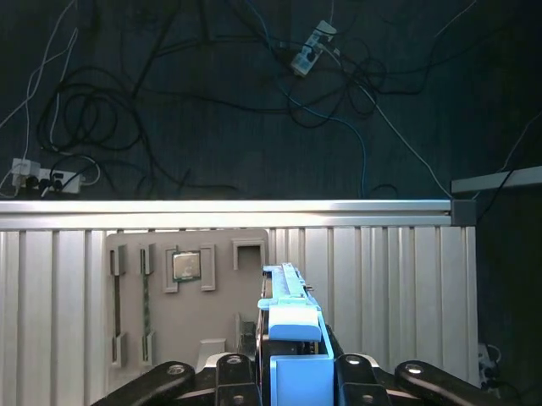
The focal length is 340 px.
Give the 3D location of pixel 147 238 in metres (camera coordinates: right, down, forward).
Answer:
(-0.157, 0.040, 0.426)

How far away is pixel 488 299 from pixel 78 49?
6.173 feet

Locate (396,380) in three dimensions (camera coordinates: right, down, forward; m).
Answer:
(0.040, 0.055, 0.105)

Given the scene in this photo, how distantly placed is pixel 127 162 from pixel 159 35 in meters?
0.495

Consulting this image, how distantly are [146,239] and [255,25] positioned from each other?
3.727 ft

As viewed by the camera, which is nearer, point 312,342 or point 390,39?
point 312,342

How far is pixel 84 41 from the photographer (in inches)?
48.16

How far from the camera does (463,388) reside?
0.096 metres

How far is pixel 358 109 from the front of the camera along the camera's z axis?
132.3cm

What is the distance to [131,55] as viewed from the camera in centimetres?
123.6

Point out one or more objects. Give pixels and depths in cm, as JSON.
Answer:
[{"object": "ribbed metal table", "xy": [381, 297], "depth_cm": 46.4}, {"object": "dark floor", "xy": [212, 139], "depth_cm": 126.0}, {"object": "grey holder tray", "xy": [182, 292], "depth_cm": 42.6}]

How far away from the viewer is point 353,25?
1.325 m

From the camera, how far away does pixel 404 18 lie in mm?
1346

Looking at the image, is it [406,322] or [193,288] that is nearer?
[193,288]

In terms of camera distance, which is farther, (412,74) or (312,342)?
(412,74)

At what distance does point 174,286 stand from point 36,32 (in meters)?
1.309

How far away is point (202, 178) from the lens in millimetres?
1250

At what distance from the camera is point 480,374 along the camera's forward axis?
1302 millimetres
